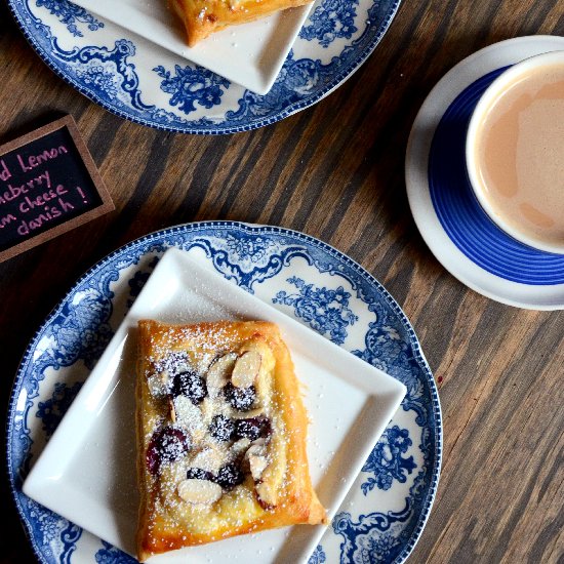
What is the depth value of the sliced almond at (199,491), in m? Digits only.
0.514
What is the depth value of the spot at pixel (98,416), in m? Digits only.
0.538
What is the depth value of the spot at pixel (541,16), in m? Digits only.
0.558
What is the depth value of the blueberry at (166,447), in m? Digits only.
0.515
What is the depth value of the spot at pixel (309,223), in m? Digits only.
0.562
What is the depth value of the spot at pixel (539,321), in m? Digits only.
0.566
